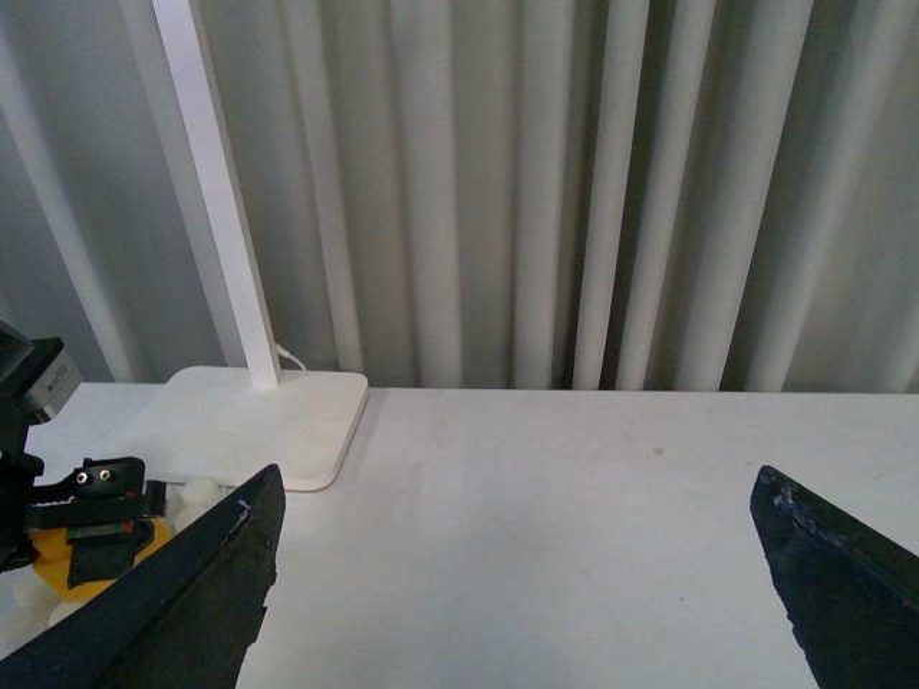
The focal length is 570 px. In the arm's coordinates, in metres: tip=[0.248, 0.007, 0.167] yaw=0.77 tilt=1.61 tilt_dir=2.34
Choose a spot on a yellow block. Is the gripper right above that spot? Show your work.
Yellow block: at (49, 554)
Spot straight below the gripper: below the picture
Offset right in the picture ~ -0.217 m
Offset up in the picture ~ 0.123 m
Picture right, in the arm's axes = (cos(yaw), sin(yaw)) = (cos(0.77), sin(0.77)) = (0.718, 0.696)
Picture up, in the arm's axes = (-sin(yaw), cos(yaw)) = (-0.696, 0.718)
Move = offset right * picture right + offset up * picture up = -0.217 * (0.718, 0.696) + 0.123 * (-0.696, 0.718) = (-0.241, -0.063) m
Goal = tip + move = (0.248, 0.007) + (-0.241, -0.063) = (0.007, -0.056) m
Distance to move = sqrt((-0.241)**2 + (-0.063)**2) = 0.249 m
Lined up (within 0.02 m)? 0.249 >= 0.02, so no
